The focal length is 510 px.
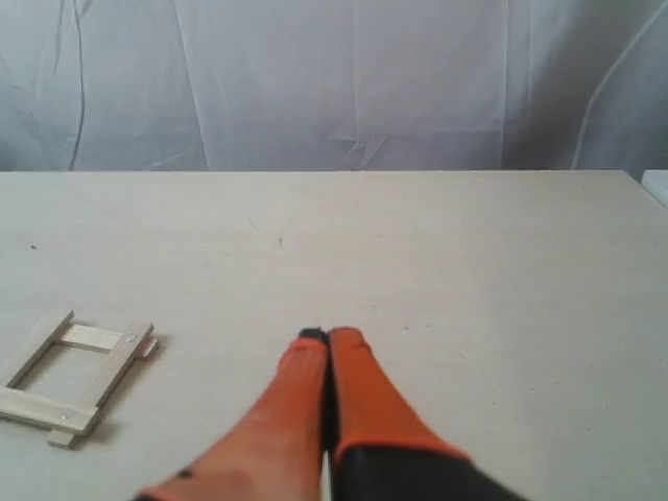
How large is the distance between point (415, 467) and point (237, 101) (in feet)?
2.524

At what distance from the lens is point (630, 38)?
2.317 ft

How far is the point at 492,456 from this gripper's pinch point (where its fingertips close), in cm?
26.1

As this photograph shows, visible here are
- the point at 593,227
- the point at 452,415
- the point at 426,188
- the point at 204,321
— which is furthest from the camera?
the point at 426,188

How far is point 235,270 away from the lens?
1.661 feet

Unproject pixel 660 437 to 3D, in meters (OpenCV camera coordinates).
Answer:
(0.215, 0.137, 0.340)

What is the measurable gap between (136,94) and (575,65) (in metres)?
0.645

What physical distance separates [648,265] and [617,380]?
16.9cm

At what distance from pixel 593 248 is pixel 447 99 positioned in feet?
1.090

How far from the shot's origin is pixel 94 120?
0.826 m

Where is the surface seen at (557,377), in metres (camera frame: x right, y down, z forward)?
(0.167, 0.110, 0.385)

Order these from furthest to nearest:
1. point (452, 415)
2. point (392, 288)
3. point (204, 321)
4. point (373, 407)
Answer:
point (392, 288) > point (204, 321) > point (452, 415) > point (373, 407)

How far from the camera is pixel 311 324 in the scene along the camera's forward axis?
43.9 cm

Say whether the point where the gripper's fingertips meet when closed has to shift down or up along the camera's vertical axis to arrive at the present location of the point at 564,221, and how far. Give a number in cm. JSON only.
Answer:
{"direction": "up", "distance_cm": 4.0}

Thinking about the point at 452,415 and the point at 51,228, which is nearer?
the point at 452,415

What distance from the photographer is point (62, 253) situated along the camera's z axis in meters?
0.539

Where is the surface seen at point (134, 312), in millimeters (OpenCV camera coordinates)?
(-175, 74, 457)

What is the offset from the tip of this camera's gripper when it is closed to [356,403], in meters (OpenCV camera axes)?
(0.004, -0.004, -0.036)

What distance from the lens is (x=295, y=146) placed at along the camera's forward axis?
821mm

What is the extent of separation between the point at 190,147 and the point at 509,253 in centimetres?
54.0

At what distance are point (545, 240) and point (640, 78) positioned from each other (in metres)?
0.369

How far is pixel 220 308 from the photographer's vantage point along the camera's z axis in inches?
18.12

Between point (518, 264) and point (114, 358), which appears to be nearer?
point (114, 358)

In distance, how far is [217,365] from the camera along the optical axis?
15.81 inches

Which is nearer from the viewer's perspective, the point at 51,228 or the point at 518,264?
the point at 518,264

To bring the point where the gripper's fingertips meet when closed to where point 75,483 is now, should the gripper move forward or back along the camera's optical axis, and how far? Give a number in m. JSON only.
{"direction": "forward", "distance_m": 0.201}

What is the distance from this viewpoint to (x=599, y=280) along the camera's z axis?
0.482m
